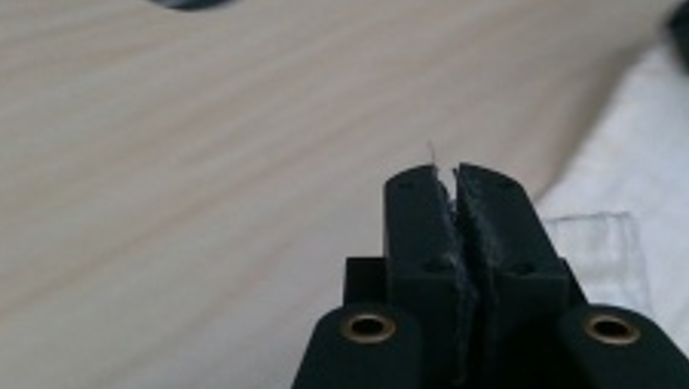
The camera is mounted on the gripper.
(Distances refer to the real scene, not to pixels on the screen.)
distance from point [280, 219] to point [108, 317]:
6 cm
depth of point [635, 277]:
22 cm
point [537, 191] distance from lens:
25 cm
